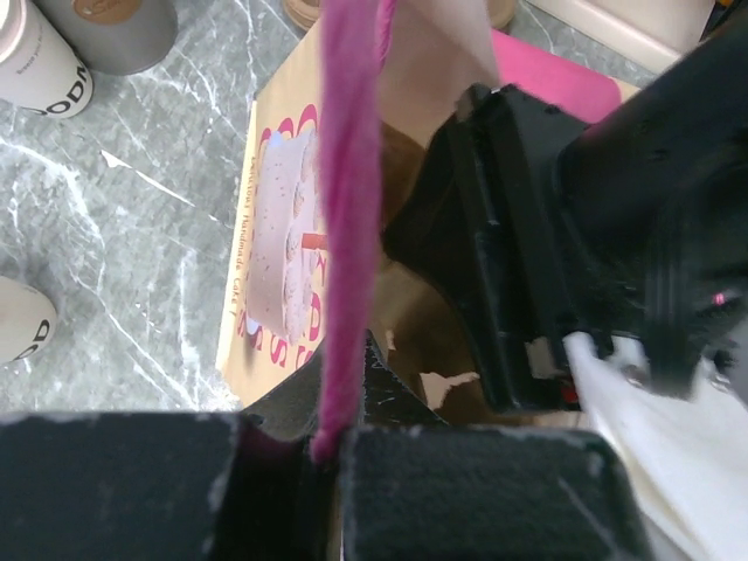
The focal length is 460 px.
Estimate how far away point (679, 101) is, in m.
0.10
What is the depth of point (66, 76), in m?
0.37
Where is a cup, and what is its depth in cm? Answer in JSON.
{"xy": [27, 310], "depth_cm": 34.3}
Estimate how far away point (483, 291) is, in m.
0.13
